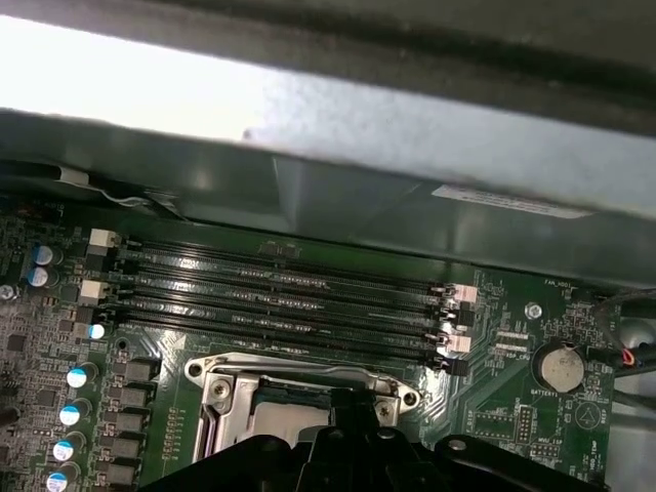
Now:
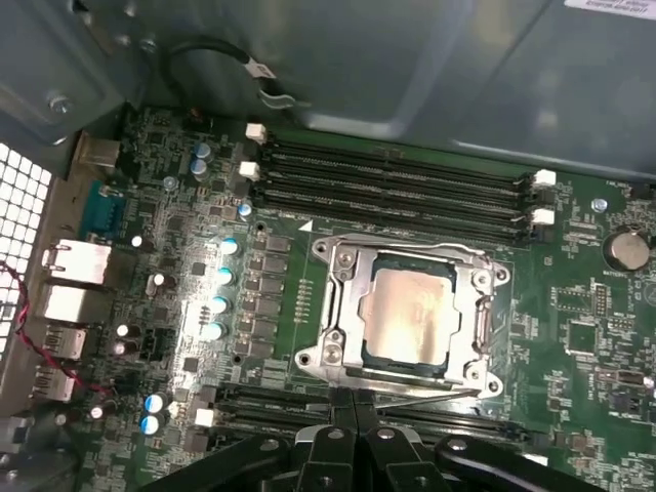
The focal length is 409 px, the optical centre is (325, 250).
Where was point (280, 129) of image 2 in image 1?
[144, 223]
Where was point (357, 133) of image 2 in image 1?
[243, 223]
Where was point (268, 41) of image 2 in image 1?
[71, 162]
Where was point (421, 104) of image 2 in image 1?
[301, 219]
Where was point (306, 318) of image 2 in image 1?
[177, 454]
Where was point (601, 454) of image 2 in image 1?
out of view
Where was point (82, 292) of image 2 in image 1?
out of view
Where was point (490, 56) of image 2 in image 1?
[360, 210]
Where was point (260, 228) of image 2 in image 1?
[122, 345]
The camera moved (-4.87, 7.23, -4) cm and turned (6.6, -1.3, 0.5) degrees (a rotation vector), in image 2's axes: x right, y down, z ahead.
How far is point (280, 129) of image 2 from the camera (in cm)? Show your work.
Same point in image 1: (144, 223)
Lens distortion: small
With the camera's turn undone = (144, 223) rotated by (-6.6, 1.3, -0.5) degrees = (155, 272)
Shift in y = 272 - 129 = 143 px
Pixels from centre = 272 - 250 = 22 px
Depth = (focal length × move down - pixels from centre × move ahead) / shift = (409 × 7.23 - 22 × (-4)) / 143 = (2957.07 - (-88)) / 143 = 3045.07 / 143 = 21.3 cm
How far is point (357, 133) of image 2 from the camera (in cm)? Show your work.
Same point in image 1: (243, 223)
Lens distortion: small
With the camera's turn undone = (243, 223) rotated by (-6.6, 1.3, -0.5) degrees = (253, 271)
Shift in y = 271 - 133 = 138 px
Pixels from centre = 271 - 250 = 21 px
Depth = (focal length × move down - pixels from centre × move ahead) / shift = (409 × 7.23 - 21 × (-4)) / 138 = (2957.07 - (-84)) / 138 = 3041.07 / 138 = 22.0 cm
